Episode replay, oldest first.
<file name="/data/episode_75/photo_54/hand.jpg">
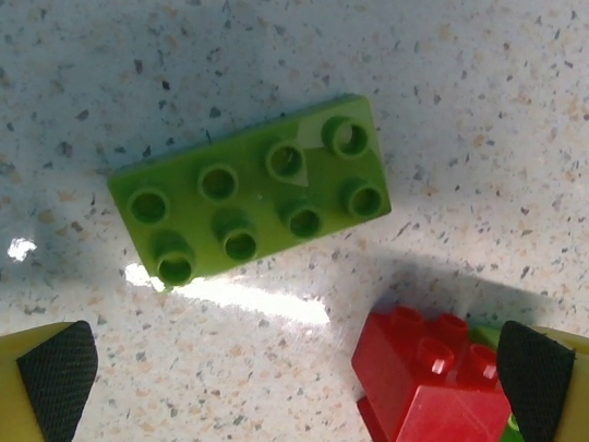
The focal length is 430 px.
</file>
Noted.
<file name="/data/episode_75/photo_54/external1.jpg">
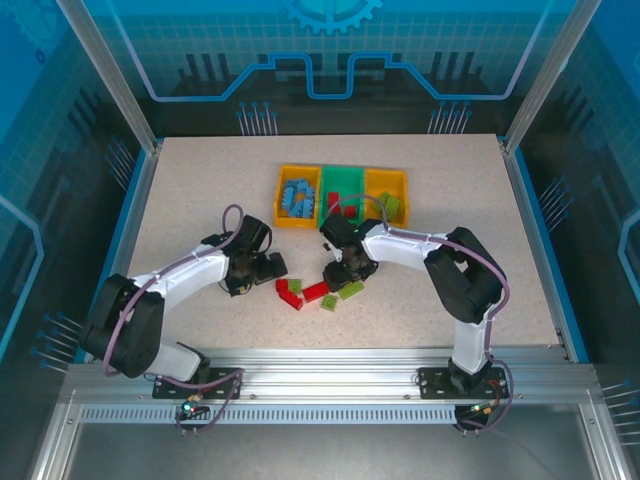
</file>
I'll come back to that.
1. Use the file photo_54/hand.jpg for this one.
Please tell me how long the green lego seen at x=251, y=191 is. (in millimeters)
62 millimetres
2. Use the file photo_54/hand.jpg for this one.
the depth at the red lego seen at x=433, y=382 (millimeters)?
104 millimetres
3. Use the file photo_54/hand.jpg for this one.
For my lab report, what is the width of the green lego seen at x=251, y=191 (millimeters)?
31 millimetres
